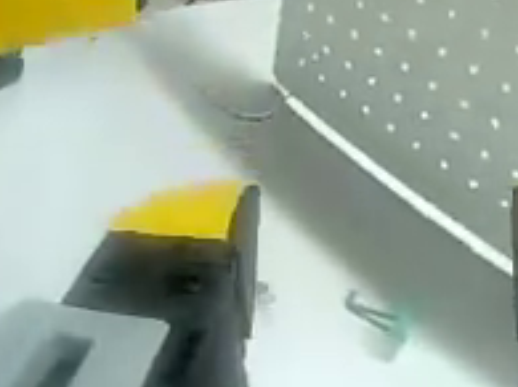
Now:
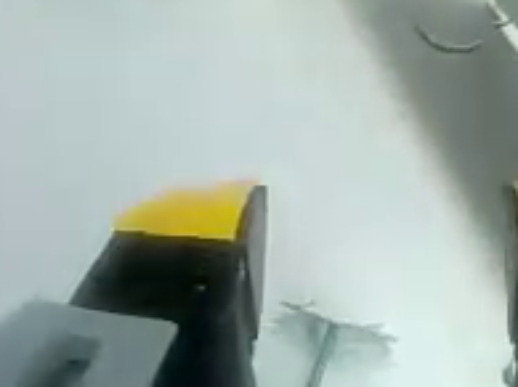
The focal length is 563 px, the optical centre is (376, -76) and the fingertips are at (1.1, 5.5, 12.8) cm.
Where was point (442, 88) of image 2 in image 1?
[251, 145]
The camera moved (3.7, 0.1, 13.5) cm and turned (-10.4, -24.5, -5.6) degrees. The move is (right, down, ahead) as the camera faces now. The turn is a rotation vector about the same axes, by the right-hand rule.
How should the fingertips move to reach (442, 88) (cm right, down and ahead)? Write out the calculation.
Match in image 1: (251, 145)
Lens distortion: too large to triangulate
Depth: about 30.1 cm
Right of the camera: about 3.6 cm
Down from the camera: about 9.1 cm
From the fingertips = (right, down, depth) - fingertips = (3.6, 9.1, 30.1) - (1.1, 5.5, 12.8) = (2.5, 3.6, 17.3) cm
Would the fingertips close on that exact spot? no
